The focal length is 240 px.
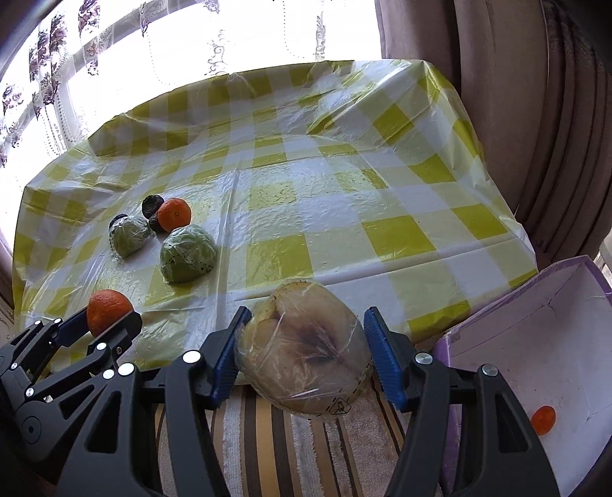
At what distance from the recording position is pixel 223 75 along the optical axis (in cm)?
46.1

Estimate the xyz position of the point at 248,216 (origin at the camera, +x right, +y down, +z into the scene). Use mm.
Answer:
(-68, -43, 259)

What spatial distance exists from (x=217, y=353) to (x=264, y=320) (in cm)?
2.8

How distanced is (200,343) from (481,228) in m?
0.293

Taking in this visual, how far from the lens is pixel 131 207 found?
0.335 meters

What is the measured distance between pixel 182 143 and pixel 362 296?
21.83 inches

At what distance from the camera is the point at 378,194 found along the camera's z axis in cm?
26.4

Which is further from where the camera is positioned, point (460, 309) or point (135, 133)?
point (135, 133)

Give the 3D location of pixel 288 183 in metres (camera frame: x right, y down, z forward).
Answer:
(-0.026, -0.093, 0.302)

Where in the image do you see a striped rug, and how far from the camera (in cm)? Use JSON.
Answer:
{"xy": [268, 440], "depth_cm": 11.2}

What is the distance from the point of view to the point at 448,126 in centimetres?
25.2

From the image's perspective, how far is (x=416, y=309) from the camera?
158 mm

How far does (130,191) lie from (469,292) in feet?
1.961

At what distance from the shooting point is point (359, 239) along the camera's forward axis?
0.215 meters

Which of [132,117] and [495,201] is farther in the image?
[132,117]

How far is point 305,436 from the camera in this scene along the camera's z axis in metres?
0.115

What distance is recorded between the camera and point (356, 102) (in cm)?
36.9

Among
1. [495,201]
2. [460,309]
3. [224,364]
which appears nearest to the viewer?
[224,364]
